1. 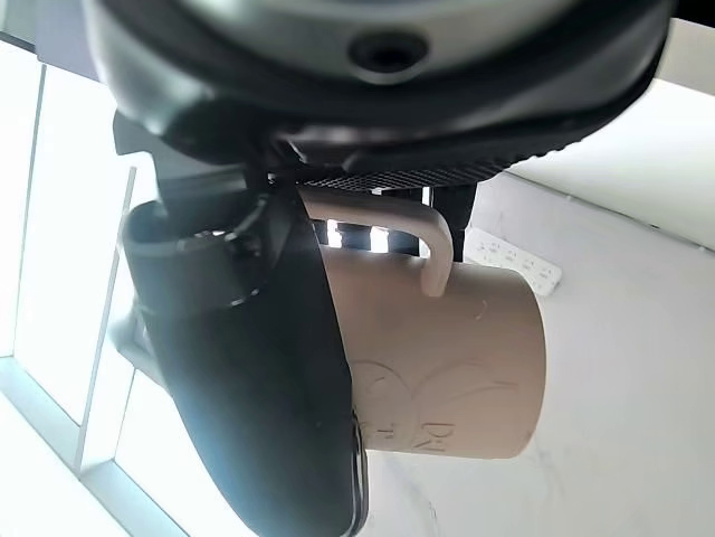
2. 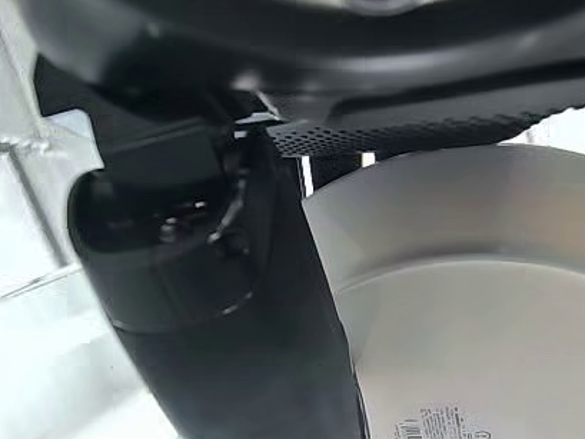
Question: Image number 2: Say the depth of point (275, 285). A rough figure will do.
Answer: 6 cm.

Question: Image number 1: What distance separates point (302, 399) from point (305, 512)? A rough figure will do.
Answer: 3 cm.

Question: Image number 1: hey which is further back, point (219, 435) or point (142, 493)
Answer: Point (142, 493).

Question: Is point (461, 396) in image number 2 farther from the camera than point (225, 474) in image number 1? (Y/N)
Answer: Y.

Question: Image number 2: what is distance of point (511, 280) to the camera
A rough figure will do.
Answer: 12 cm.

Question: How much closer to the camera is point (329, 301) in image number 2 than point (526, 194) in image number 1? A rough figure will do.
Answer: 66 cm.

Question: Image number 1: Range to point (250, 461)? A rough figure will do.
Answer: 7 cm.

